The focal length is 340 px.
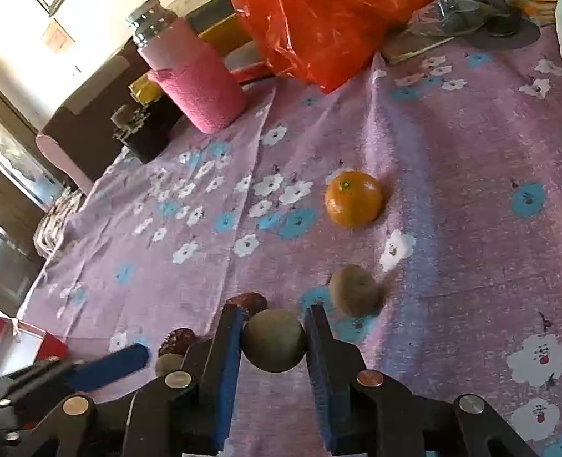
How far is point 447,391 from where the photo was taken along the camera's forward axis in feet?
0.390

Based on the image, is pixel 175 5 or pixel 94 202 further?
pixel 175 5

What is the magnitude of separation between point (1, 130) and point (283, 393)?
371.0 centimetres

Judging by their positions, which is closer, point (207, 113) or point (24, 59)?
point (207, 113)

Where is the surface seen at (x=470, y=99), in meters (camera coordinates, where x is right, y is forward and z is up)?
(0.139, 0.208, 0.093)

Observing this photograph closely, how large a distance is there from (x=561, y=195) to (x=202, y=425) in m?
0.188

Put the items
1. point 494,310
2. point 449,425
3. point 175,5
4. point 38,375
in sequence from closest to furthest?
point 449,425, point 494,310, point 38,375, point 175,5

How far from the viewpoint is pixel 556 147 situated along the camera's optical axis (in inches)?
5.79

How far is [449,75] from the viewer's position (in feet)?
0.783

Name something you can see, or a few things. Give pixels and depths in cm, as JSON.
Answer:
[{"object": "round greenish-brown fruit", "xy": [274, 340], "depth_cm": 10.9}]

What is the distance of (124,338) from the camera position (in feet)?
0.830

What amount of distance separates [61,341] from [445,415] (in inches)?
13.71

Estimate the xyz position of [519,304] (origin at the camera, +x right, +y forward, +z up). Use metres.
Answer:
(0.106, 0.122, -0.034)

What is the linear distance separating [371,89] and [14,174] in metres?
3.545

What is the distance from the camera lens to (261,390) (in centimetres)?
16.6

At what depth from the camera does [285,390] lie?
0.524 ft

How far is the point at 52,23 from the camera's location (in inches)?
69.13

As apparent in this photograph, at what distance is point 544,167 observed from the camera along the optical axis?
0.148 metres
